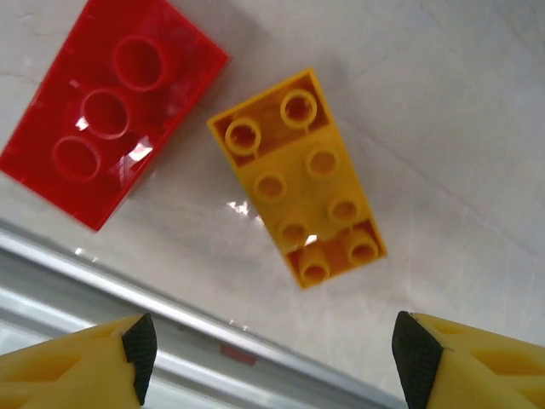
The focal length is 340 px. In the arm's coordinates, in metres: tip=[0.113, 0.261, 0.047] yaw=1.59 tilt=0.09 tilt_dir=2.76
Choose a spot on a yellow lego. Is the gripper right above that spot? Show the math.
Yellow lego: pixel (281, 142)
Spot straight below the gripper: (269, 259)
Gap right in the image ≈ 0.003 m
Gap up in the image ≈ 0.049 m
Image right, in the arm's axes = (cos(yaw), sin(yaw)) = (cos(1.59), sin(1.59)) = (-0.019, 1.000)
Image up, in the arm's axes = (-sin(yaw), cos(yaw)) = (-1.000, -0.019)
Move = gap right × image right + gap up × image up = 0.003 × (-0.019, 1.000) + 0.049 × (-1.000, -0.019) = (-0.049, 0.002) m
New position = tip + move = (0.113, 0.261) + (-0.049, 0.002) = (0.064, 0.263) m
Length of the move = √((-0.049)² + 0.002²) = 0.049 m
Lined up (within 0.02 m)? 0.049 ≥ 0.02, so no
